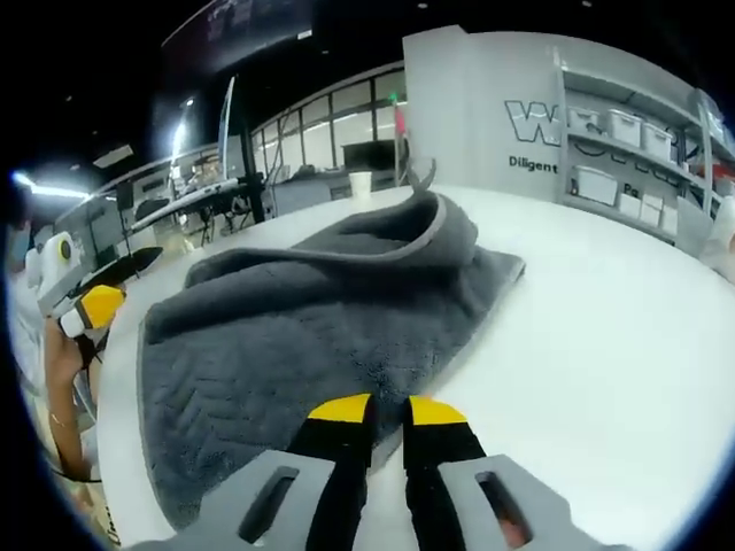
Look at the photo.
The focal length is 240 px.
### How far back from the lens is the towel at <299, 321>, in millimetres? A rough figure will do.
About 170 mm.

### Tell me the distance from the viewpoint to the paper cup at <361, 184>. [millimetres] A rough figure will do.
I'd say 684 mm.

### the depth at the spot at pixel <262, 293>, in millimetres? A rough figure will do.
I'd say 177 mm.

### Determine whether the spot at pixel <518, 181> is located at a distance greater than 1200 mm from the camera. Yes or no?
yes

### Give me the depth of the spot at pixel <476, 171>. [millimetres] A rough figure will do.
Roughly 2247 mm from the viewpoint.

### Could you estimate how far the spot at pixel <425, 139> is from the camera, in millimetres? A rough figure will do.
The spot at pixel <425, 139> sits about 2312 mm away.

